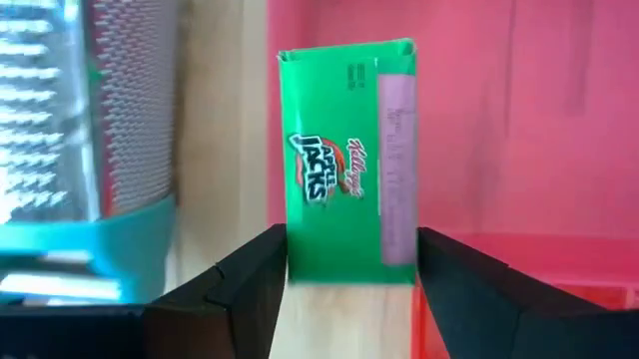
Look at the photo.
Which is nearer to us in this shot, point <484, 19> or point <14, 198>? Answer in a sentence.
Between point <14, 198> and point <484, 19>, the nearer to the camera turns out to be point <14, 198>.
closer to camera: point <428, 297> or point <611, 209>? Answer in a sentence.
Of point <611, 209> and point <428, 297>, the one nearer the lens is point <428, 297>.
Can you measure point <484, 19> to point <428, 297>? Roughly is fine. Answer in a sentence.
In the real scene, point <484, 19> and point <428, 297> are separated by 7 inches, point to point.
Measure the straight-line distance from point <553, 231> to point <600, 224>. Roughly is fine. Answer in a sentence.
The segment joining point <553, 231> and point <600, 224> has a length of 1 inch.
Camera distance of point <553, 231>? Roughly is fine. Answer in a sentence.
In camera coordinates, point <553, 231> has a depth of 8 inches.
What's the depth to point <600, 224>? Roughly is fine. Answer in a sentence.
Seen from the camera, point <600, 224> lies at a depth of 8 inches.
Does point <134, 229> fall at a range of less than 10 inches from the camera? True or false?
True.
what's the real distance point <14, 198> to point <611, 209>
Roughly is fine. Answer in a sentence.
As the crow flies, point <14, 198> to point <611, 209> is 13 inches.
